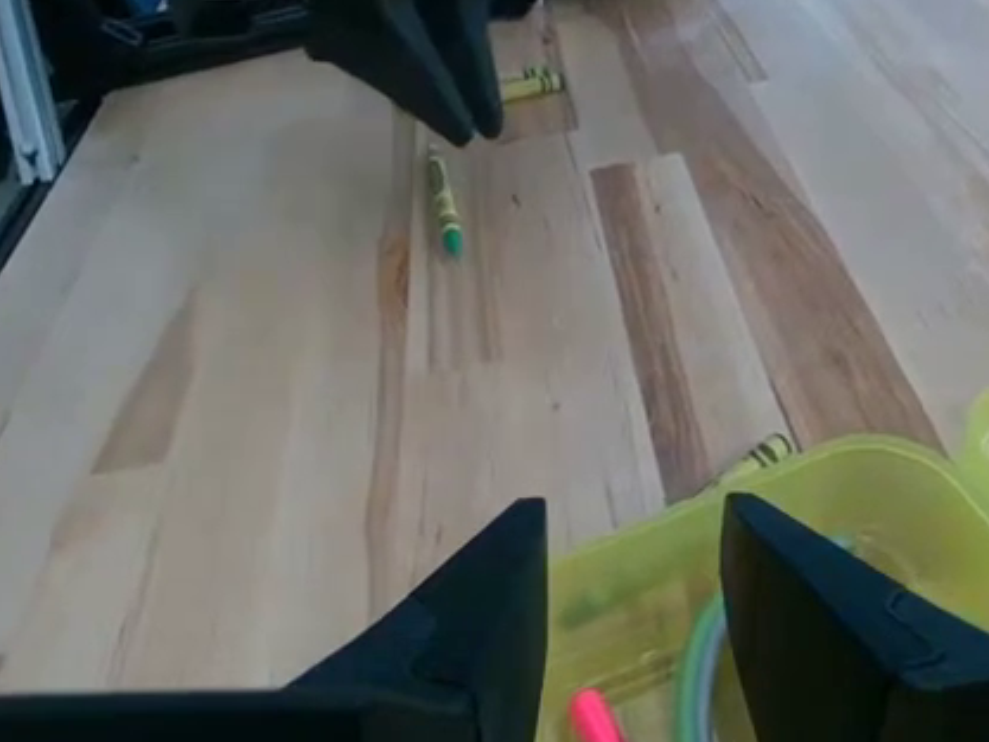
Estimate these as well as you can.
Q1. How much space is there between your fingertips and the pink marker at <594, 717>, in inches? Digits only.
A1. 4.2

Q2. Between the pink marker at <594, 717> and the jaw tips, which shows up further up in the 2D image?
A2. the jaw tips

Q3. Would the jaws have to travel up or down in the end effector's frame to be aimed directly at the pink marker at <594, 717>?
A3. down

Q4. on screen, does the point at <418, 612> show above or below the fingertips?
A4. below

